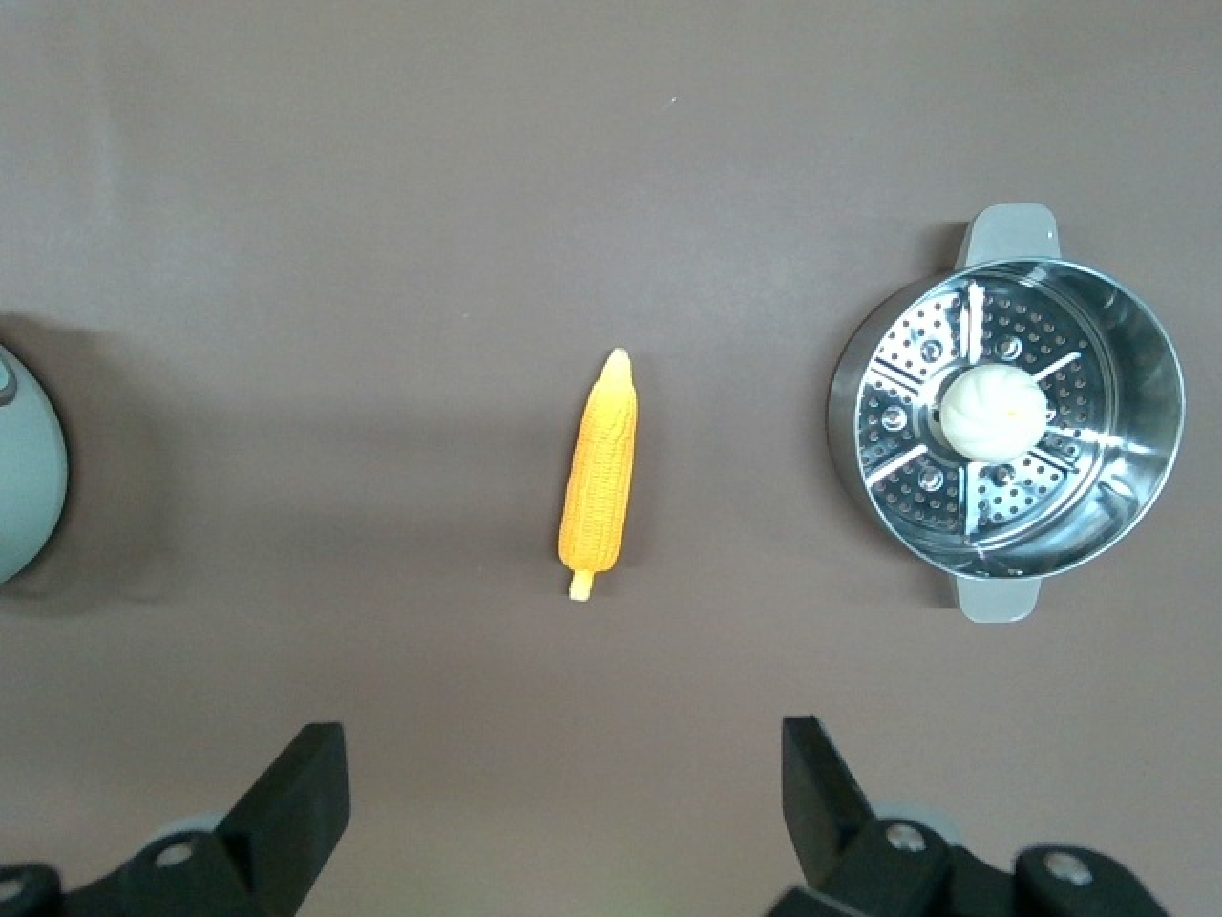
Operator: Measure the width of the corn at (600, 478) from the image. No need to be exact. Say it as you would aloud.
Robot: Four centimetres.
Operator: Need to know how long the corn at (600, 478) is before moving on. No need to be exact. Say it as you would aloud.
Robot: Twenty-one centimetres.
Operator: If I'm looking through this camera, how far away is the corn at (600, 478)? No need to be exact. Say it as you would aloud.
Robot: Fifty-seven centimetres.
